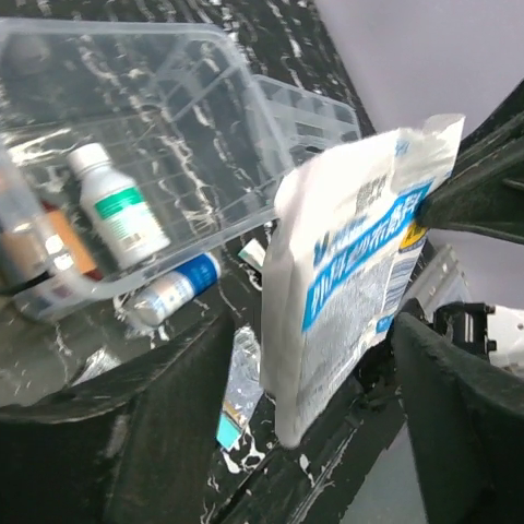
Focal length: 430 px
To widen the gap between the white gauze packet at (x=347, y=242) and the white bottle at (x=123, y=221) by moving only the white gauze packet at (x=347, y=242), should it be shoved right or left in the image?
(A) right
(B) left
A
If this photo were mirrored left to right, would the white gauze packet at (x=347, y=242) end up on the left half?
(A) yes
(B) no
A
